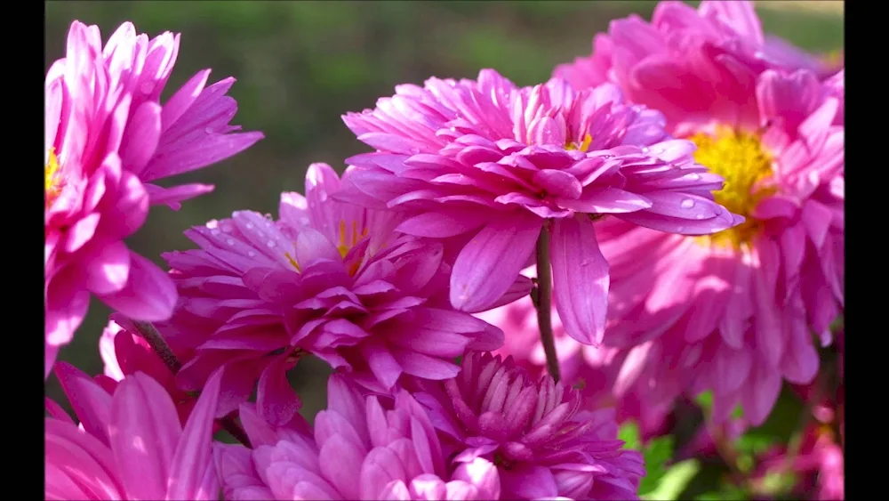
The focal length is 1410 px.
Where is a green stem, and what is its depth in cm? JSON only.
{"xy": [545, 303], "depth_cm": 20.8}
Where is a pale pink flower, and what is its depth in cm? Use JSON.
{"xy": [529, 180], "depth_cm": 19.2}
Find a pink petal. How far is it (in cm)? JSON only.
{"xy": [579, 279], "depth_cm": 19.4}
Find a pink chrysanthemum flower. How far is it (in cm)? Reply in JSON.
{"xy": [750, 262], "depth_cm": 25.1}
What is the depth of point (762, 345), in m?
0.238
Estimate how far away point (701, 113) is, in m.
0.273
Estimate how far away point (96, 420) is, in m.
0.183
